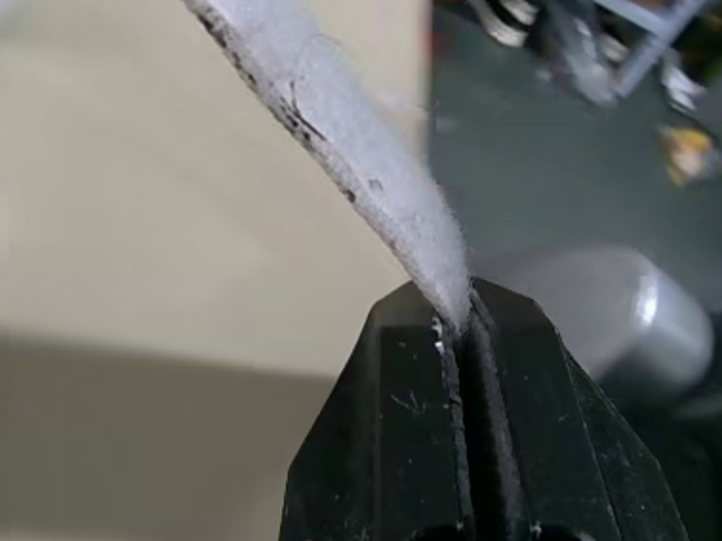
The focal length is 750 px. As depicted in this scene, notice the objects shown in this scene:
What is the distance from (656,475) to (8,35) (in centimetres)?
12.8

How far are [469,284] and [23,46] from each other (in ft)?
0.323

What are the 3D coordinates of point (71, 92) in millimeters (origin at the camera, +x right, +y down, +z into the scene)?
(-52, -32, 135)

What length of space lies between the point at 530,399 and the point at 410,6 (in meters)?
0.149

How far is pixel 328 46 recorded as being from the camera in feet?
0.246

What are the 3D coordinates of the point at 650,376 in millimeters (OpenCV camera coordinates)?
(121, 44, 311)

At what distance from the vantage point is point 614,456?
67mm

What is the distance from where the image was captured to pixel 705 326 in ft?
1.070

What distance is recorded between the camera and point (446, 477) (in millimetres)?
63

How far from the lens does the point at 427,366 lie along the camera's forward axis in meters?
0.072

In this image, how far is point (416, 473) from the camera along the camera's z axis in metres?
0.063

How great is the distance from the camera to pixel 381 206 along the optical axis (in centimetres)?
7.5

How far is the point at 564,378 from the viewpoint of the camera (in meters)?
0.072

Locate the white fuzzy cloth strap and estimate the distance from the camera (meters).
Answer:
(250, 54), 0.066 meters

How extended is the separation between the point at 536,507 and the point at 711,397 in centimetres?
25.4
